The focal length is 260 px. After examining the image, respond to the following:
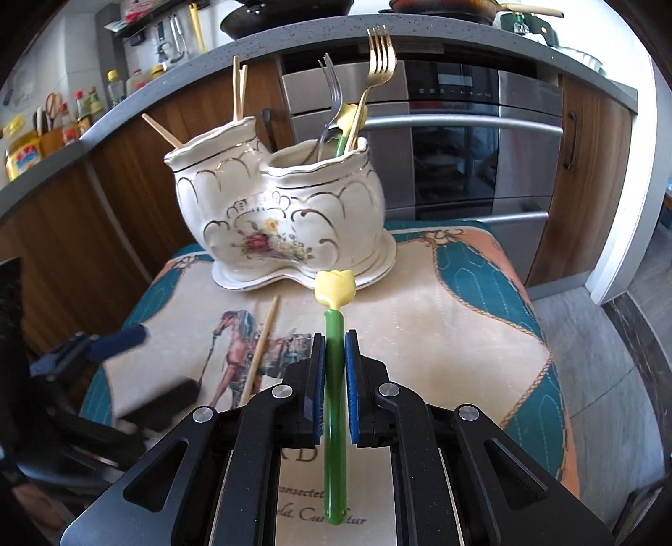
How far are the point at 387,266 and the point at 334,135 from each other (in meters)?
0.117

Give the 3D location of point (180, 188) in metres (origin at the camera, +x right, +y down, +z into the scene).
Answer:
(-0.122, -0.069, 0.167)

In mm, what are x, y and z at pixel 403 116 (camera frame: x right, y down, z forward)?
(105, -250, 336)

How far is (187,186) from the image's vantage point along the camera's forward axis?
16.2 centimetres

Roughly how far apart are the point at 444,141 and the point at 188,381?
1.685 feet

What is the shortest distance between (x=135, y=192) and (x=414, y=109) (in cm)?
57.8

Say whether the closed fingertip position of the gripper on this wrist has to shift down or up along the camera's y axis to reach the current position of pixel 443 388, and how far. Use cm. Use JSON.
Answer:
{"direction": "down", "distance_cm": 3.4}

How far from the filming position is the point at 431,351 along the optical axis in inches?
6.56

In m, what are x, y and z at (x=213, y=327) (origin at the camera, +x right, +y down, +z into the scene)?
(-0.116, 0.047, 0.221)

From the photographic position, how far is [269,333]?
206mm

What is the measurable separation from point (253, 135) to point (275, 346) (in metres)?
0.167

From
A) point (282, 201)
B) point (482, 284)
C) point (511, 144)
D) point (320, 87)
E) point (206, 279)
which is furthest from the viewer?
point (511, 144)

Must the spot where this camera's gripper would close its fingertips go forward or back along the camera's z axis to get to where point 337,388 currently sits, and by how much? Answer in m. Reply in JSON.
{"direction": "back", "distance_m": 0.023}

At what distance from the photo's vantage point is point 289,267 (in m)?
0.226

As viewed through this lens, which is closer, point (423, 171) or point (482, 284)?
point (482, 284)

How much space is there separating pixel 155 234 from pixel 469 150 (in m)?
0.691

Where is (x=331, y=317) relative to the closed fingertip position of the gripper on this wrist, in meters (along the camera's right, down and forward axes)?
(-0.004, -0.016, 0.003)

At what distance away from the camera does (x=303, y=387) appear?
0.082 meters

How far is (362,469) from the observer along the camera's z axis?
117 millimetres

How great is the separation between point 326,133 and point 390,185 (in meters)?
0.298

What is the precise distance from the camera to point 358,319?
20.0cm

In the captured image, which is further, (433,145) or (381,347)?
(433,145)

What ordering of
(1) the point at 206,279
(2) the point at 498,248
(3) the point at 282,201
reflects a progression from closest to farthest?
(3) the point at 282,201 → (2) the point at 498,248 → (1) the point at 206,279

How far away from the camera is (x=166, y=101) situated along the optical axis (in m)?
0.304

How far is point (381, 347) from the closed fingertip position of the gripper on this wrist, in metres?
0.059

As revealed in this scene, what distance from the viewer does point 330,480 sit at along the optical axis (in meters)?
0.080

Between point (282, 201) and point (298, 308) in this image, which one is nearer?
point (282, 201)
